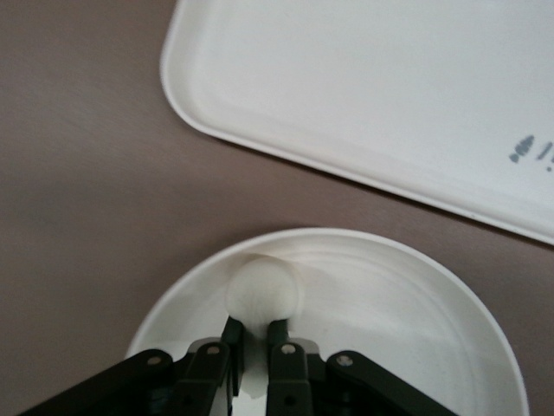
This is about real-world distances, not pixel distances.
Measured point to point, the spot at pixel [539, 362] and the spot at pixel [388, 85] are seventeen centimetres apart.
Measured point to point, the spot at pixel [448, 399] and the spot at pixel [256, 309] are eleven centimetres apart.
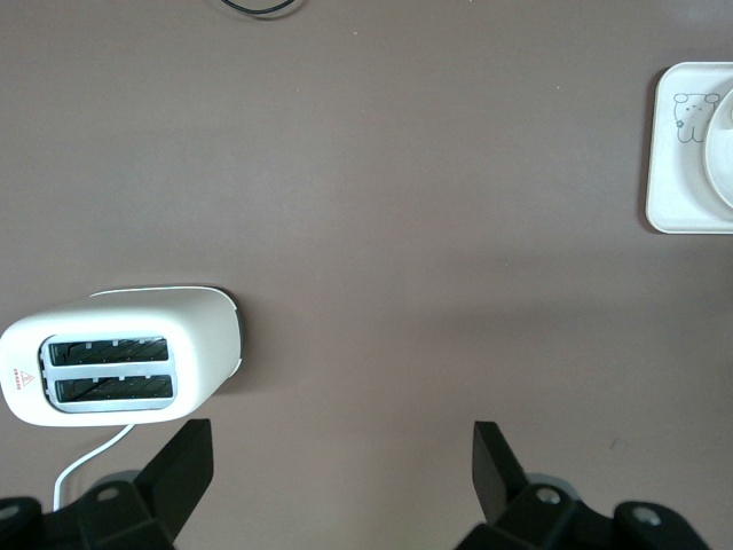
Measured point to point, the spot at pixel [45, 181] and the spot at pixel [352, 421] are fifty-four centimetres apart.
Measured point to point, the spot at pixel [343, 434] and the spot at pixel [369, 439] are four centimetres apart.
